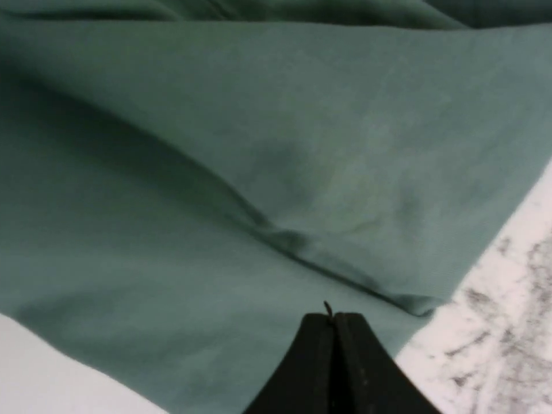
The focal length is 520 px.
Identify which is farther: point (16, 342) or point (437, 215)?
point (16, 342)

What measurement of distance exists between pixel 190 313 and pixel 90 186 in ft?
0.22

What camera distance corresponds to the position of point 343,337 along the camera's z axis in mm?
99

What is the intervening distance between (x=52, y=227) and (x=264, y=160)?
0.289ft

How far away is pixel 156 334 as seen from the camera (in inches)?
9.03

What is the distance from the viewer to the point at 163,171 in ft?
0.70

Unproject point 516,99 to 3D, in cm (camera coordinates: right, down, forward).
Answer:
(8.7, -3.9, 18.5)

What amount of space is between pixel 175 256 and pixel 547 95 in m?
0.15

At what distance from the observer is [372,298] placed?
20.9 centimetres

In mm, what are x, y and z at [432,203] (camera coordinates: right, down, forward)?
(60, -1, 197)

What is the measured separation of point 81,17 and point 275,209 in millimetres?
100

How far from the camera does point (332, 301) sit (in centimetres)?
21.3

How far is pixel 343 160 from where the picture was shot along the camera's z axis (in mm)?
202

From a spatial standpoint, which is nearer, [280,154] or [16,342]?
[280,154]

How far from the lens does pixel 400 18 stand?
0.620 feet

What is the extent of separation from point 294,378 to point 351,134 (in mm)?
131

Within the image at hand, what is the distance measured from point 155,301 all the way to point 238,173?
0.07 m

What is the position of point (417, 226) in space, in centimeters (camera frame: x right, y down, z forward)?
(5.5, 0.8, 19.9)

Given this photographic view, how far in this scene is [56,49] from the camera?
200 mm

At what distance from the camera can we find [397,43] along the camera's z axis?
188 mm
